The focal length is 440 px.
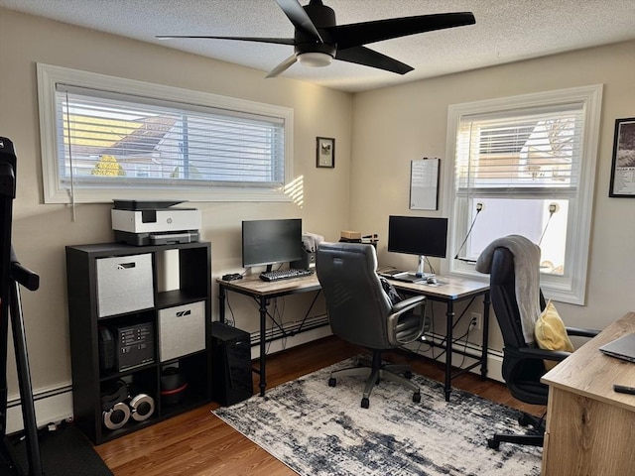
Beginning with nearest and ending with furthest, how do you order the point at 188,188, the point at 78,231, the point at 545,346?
the point at 545,346 → the point at 78,231 → the point at 188,188

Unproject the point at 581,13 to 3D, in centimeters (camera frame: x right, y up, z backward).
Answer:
(136, 115, -228)

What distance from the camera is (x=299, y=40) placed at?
5.84 ft

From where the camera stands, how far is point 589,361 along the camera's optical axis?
1.78 m

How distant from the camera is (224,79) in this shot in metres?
3.29

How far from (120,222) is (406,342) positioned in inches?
78.1

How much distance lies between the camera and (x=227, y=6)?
2254 millimetres

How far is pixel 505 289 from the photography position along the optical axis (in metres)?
2.24

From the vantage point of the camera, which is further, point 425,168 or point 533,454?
point 425,168

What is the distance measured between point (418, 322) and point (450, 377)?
441 mm

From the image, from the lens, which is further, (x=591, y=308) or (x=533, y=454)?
(x=591, y=308)

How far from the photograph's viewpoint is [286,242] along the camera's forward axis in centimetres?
359

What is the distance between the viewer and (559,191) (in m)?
3.03

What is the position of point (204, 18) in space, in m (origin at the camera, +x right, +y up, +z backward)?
(-0.61, 1.19, -2.41)

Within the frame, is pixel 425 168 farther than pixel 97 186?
Yes

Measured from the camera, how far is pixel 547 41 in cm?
269

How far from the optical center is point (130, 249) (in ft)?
8.34

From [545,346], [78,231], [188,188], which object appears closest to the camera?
[545,346]

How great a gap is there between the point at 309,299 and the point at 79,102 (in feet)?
7.85

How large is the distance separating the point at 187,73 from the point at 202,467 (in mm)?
2483

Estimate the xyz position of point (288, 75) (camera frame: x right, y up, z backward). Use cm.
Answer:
(-24, 133, -363)

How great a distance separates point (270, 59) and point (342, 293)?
1.73 metres

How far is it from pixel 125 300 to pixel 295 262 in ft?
4.91
